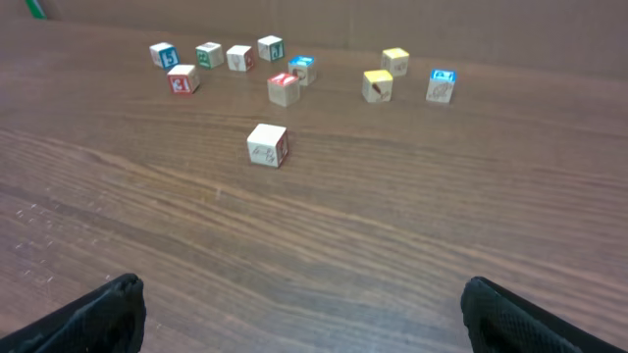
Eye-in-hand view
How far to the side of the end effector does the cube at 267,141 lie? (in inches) Left: 1.7 inches
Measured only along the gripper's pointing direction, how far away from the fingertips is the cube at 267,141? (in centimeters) 21.8 centimeters
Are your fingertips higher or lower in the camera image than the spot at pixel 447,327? Higher
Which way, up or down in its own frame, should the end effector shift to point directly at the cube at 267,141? Down
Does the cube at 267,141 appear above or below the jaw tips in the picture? Above
